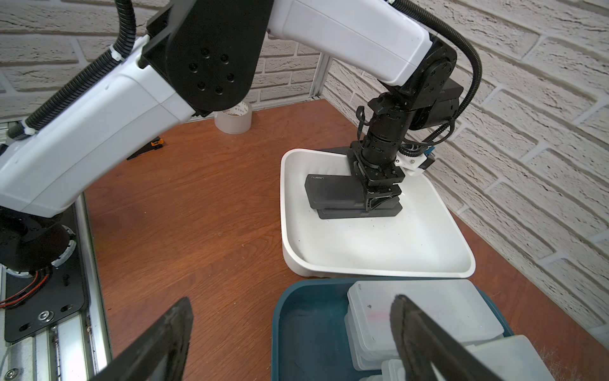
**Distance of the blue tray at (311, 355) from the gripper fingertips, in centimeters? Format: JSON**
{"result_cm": 26}

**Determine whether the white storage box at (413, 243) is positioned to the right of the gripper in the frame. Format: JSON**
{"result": true}

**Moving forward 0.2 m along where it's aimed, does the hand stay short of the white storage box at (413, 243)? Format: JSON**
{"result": true}

